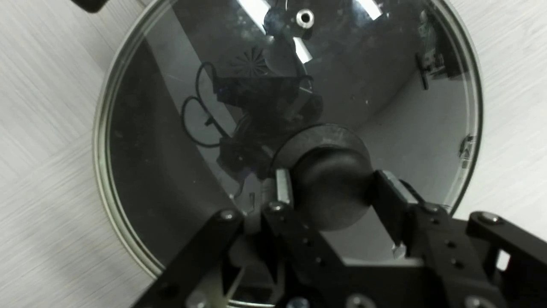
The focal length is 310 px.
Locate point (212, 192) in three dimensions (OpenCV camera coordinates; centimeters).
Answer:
(-4.4, 2.6, 22.1)

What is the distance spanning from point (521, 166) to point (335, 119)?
1.018 feet

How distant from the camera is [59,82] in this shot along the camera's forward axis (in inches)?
10.00

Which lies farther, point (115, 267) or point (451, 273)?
point (115, 267)

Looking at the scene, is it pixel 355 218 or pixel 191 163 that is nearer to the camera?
pixel 355 218

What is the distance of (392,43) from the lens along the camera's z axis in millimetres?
210

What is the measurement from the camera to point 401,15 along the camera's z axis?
0.676 feet

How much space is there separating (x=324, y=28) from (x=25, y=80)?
0.774 feet

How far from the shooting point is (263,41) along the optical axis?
0.646 ft

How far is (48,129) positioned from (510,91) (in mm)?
457

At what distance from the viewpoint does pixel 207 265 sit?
3.63 inches

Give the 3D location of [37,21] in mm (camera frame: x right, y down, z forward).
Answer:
(-180, -102, 238)

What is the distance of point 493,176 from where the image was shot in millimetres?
377

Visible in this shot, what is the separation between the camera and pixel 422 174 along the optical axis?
0.23 m

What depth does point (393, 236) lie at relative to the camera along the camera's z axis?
0.14 m

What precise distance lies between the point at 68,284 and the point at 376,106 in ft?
1.10

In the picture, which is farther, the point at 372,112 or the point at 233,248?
the point at 372,112

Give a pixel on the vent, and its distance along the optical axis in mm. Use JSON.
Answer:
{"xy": [305, 18], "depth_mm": 197}
